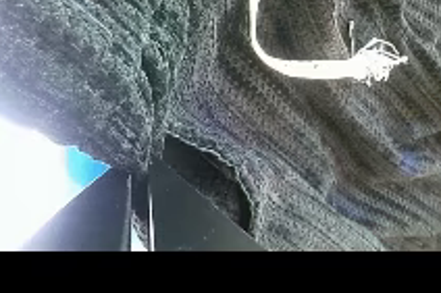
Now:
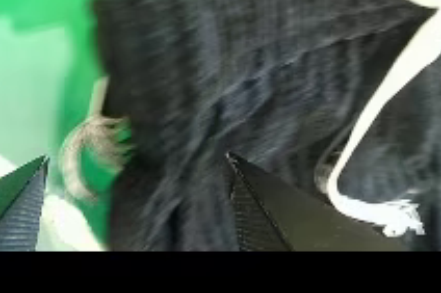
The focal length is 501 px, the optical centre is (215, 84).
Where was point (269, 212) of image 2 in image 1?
on the gripper
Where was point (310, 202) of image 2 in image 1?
on the gripper
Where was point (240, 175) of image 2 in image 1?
on the gripper
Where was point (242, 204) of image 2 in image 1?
on the gripper
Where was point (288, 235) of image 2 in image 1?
on the gripper
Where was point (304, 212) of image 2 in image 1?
on the gripper
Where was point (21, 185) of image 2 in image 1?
on the gripper
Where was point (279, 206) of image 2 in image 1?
on the gripper
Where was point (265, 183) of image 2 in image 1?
on the gripper
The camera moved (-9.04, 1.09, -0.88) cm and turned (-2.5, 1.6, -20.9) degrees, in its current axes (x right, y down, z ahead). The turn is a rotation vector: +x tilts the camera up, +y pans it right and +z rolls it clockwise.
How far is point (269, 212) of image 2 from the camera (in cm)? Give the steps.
In image 1: it moves with the camera, so can't triangulate
Depth ≈ 12.4 cm
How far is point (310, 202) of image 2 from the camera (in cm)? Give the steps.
In image 1: it moves with the camera, so can't triangulate
Depth ≈ 12.4 cm
